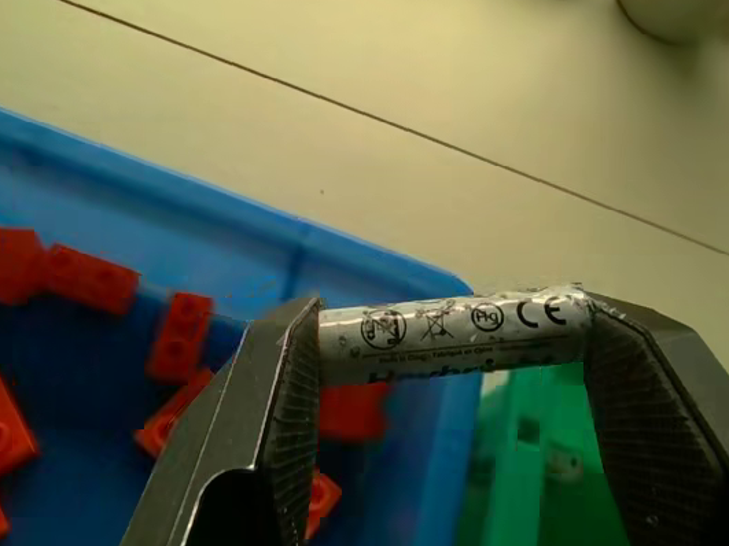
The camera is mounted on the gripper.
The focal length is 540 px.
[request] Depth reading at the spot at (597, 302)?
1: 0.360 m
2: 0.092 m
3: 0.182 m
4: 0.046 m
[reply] 2: 0.092 m
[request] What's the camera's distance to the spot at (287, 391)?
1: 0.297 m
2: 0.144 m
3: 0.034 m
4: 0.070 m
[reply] 4: 0.070 m
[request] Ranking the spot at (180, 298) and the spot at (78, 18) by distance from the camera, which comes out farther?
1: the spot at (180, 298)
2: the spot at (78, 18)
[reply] 2: the spot at (78, 18)
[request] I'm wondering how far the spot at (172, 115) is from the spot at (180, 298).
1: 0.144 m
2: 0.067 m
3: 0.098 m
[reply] 3: 0.098 m
